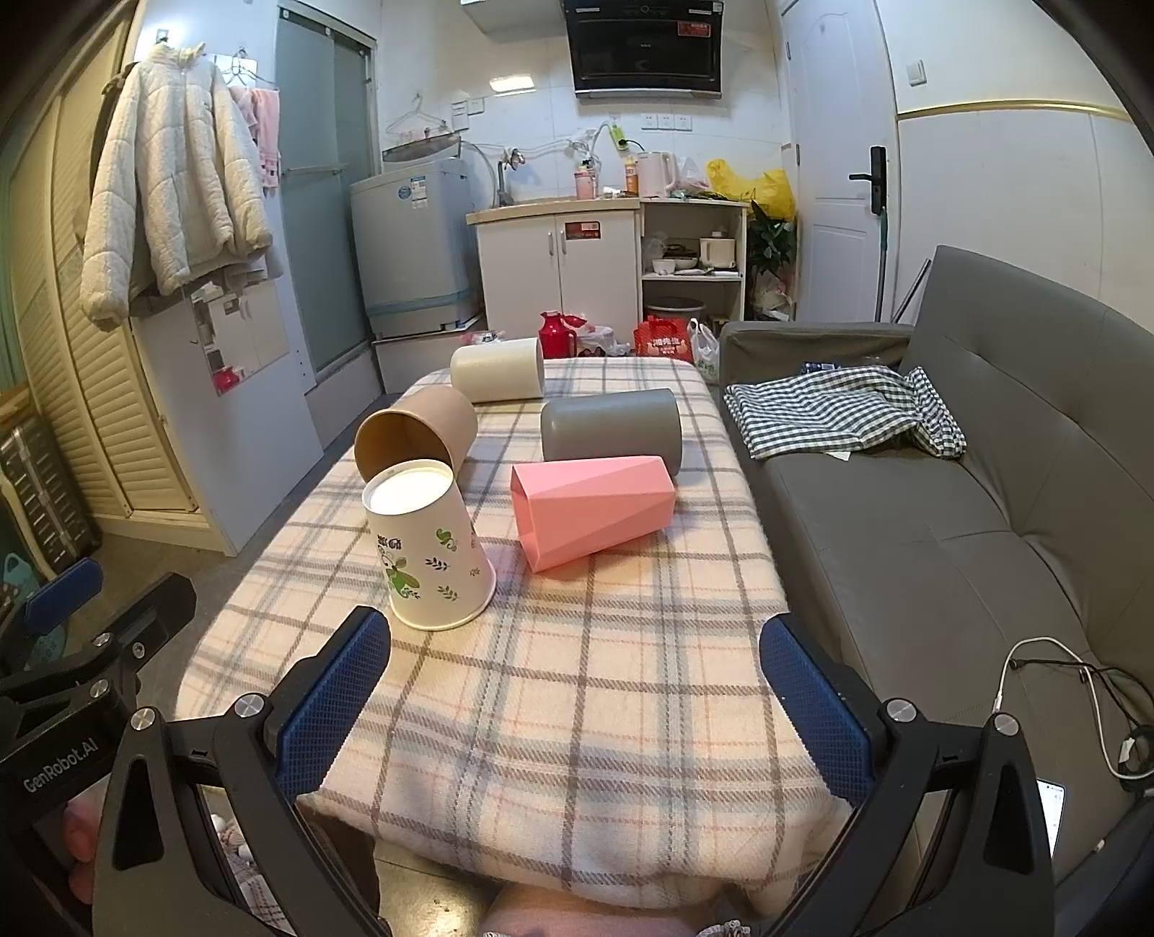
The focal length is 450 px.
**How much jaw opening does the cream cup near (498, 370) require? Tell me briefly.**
Just about 70 millimeters.

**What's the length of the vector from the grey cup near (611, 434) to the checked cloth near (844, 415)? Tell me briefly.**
approx 702 millimeters

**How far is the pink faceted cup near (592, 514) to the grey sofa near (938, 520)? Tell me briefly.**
~667 millimeters

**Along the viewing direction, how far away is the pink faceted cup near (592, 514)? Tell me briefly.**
Around 259 millimeters.

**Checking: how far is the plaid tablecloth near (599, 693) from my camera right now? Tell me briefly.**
Estimated at 205 millimeters.

